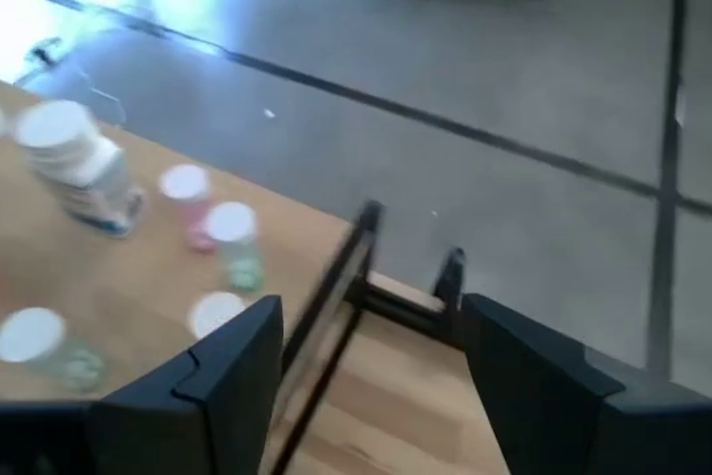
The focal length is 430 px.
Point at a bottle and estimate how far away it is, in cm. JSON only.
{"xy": [75, 158], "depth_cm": 23.9}
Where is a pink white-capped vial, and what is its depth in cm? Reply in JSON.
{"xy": [185, 180], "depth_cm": 24.6}
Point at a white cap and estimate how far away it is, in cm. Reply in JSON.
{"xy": [29, 335], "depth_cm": 19.1}
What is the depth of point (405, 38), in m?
2.20
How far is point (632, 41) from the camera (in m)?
2.28
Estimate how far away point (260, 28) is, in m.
2.19
